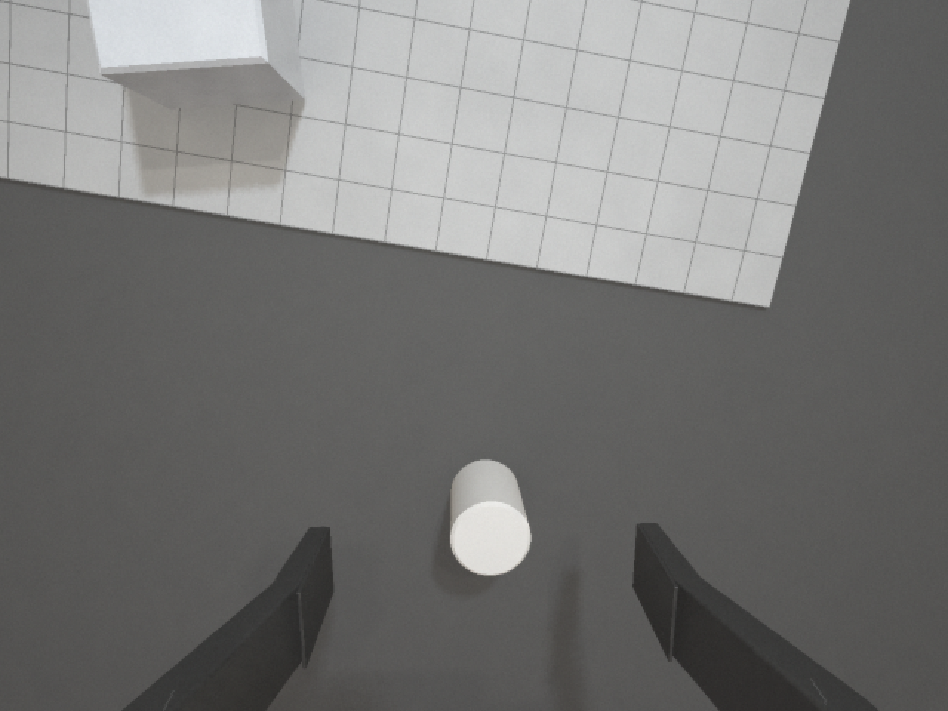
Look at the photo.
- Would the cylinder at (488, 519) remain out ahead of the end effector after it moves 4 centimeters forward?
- Nope.
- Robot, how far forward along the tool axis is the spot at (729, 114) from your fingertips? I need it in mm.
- About 58 millimeters.
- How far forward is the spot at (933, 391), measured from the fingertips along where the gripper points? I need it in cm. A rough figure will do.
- About 6 centimeters.
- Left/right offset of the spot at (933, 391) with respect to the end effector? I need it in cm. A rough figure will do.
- 18 centimeters right.
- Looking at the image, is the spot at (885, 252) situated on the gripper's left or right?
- Right.
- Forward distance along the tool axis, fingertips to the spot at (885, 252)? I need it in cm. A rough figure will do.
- About 6 centimeters.
